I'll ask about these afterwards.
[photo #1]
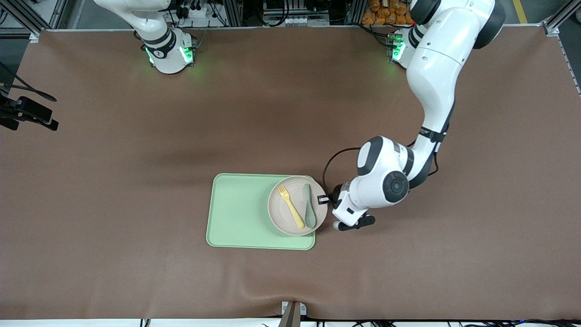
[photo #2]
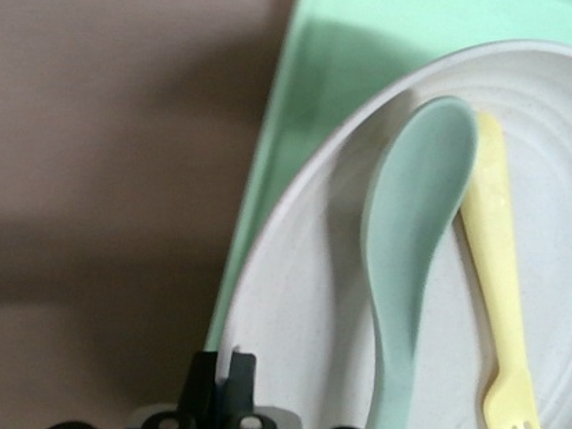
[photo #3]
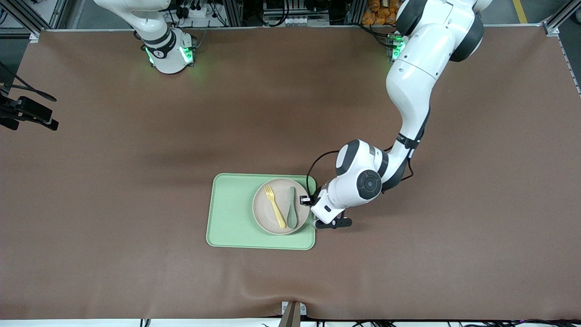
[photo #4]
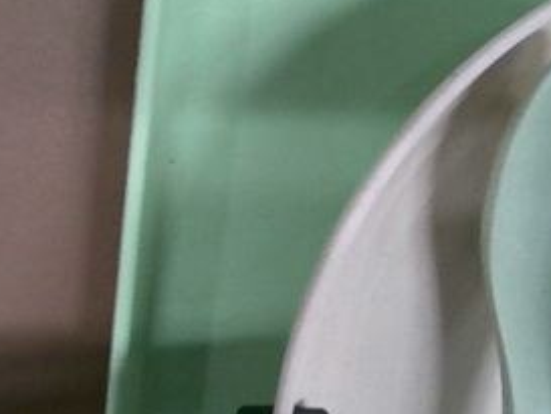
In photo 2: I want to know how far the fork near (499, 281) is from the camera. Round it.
0.20 metres

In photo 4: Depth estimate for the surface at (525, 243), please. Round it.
0.16 metres

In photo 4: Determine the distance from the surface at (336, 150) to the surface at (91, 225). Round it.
0.06 metres

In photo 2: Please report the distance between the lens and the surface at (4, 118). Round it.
0.18 metres

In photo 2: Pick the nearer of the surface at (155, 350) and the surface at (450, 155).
the surface at (450, 155)

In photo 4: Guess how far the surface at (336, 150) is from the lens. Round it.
0.18 metres

